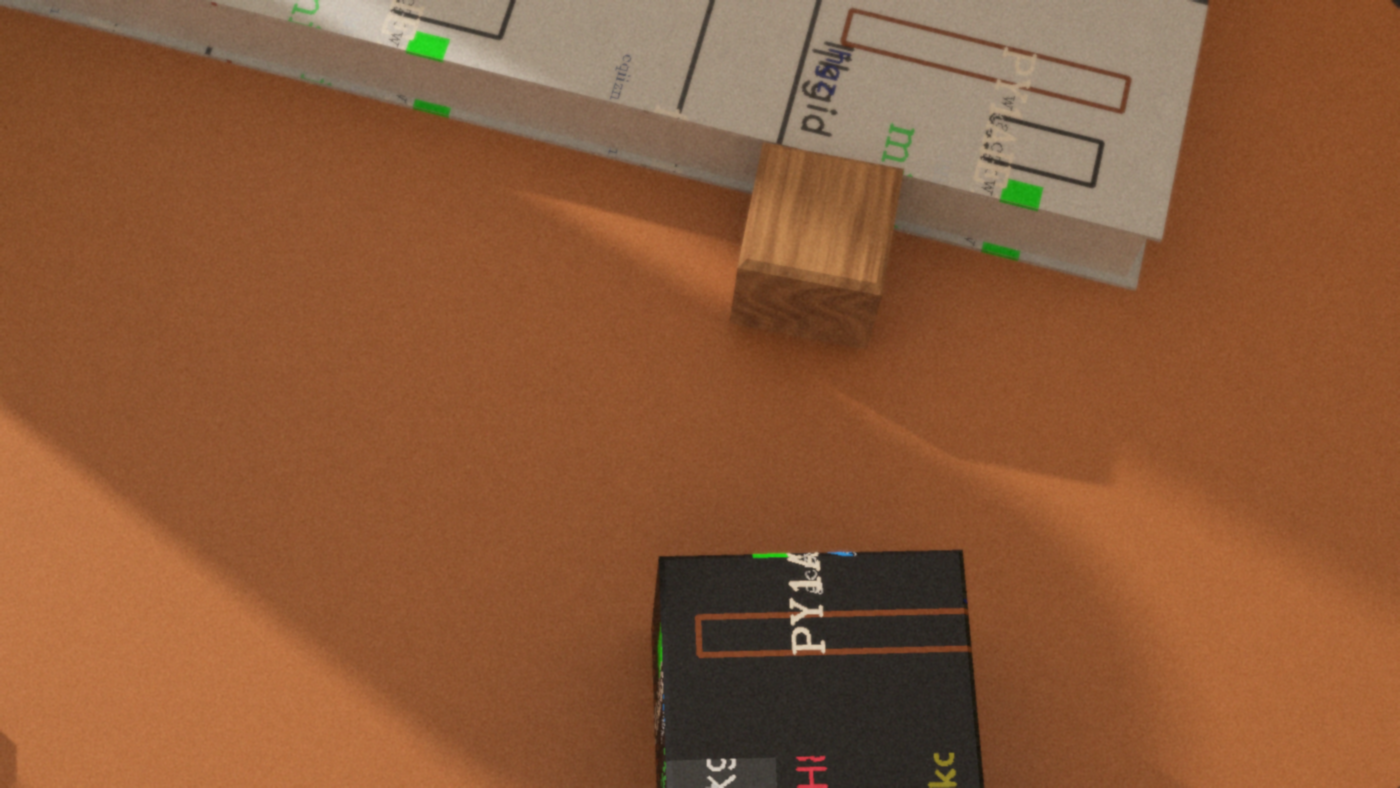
Is the spot at [669, 603] further away from the camera than the spot at [1319, 354]? True or false?

False

From the camera's point of view, which is nearer: the spot at [261, 330] or the spot at [886, 758]?

That would be the spot at [886, 758].

Please report the distance between the lens and the block at [816, 245].

Somewhere near 35.1cm.

How far is the block at [816, 245] from the spot at [206, 11]?

Around 11.0cm, point to point.

